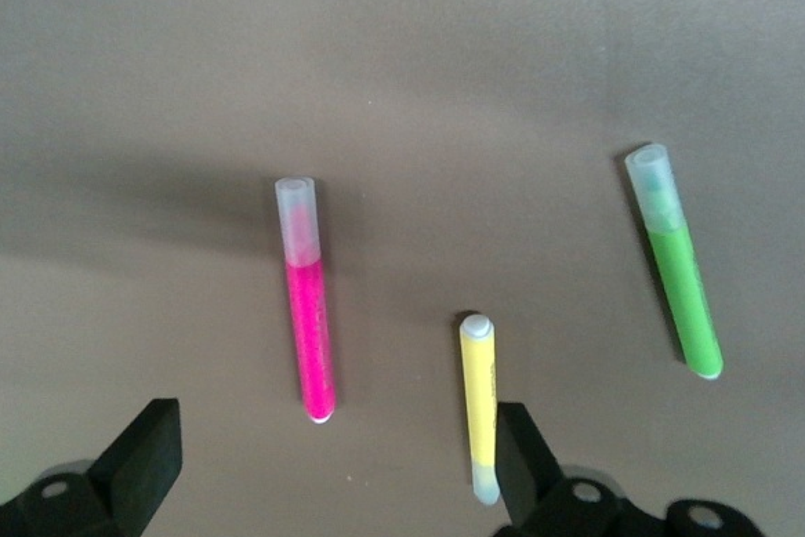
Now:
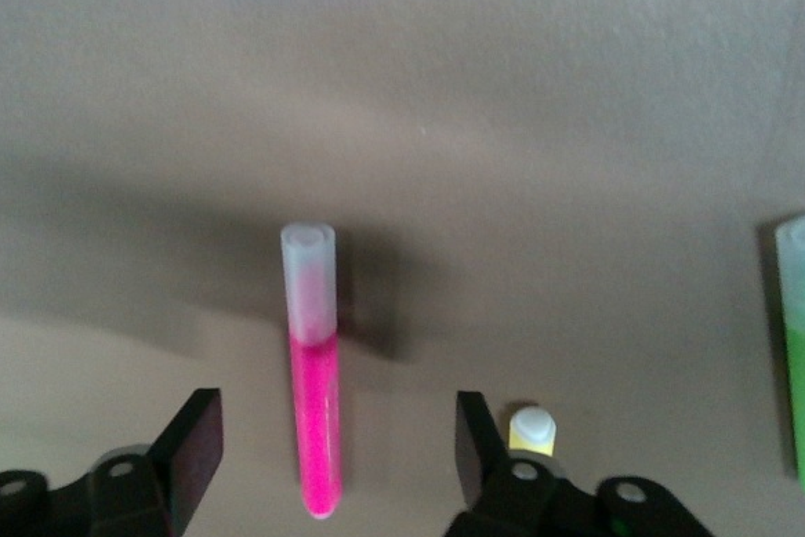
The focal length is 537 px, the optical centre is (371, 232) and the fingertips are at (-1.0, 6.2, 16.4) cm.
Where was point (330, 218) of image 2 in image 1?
[309, 172]
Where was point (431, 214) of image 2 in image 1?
[382, 164]
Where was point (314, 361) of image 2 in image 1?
[306, 283]
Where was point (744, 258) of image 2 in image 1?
[609, 181]
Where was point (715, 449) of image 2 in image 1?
[620, 341]
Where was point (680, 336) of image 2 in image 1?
[575, 247]
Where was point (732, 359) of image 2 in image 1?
[616, 262]
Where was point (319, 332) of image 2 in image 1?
[308, 258]
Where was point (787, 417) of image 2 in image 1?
[666, 307]
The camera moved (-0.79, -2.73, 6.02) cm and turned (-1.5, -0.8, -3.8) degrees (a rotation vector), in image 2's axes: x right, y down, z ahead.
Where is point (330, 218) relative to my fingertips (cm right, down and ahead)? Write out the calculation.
Match in image 1: (309, 172)
Lens distortion: small
Without the rotation = (309, 172) rotated by (1.5, 0.8, 3.8) degrees = (321, 154)
Disparity in y = 154 - 218 = -64 px
Pixels from centre = 154 - 232 = -78 px
Depth = (focal length × move down - pixels from centre × move ahead) / disparity = (537 × (-2.73) - (-78) × 6.02) / (-64) = (-1466.01 - (-469.56)) / (-64) = -996.45 / (-64) = 15.6 cm
Right of the camera = (x - centre x) × depth / focal length = (330 - 371) × 15.6 / 537 = -1.2 cm
Down from the camera = (y - centre y) × depth / focal length = (218 - 232) × 15.6 / 537 = -0.4 cm
Offset = (right, down, depth) - fingertips = (-1.2, -0.4, 15.6) - (-1.0, 6.2, 16.4) = (-0.2, -6.6, -0.8) cm
Would the fingertips close on that exact spot? no
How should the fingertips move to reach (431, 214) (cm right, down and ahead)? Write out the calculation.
Match in image 1: (382, 164)
Lens distortion: small
Without the rotation = (382, 164) rotated by (1.5, 0.8, 3.8) degrees = (395, 151)
Disparity in y = 151 - 214 = -63 px
Pixels from centre = 151 - 232 = -81 px
Depth = (focal length × move down - pixels from centre × move ahead) / disparity = (537 × (-2.73) - (-81) × 6.02) / (-63) = (-1466.01 - (-487.62)) / (-63) = -978.39 / (-63) = 15.5 cm
Right of the camera = (x - centre x) × depth / focal length = (431 - 371) × 15.5 / 537 = 1.7 cm
Down from the camera = (y - centre y) × depth / focal length = (214 - 232) × 15.5 / 537 = -0.5 cm
Offset = (right, down, depth) - fingertips = (1.7, -0.5, 15.5) - (-1.0, 6.2, 16.4) = (2.7, -6.7, -0.9) cm
Would the fingertips close on that exact spot? no
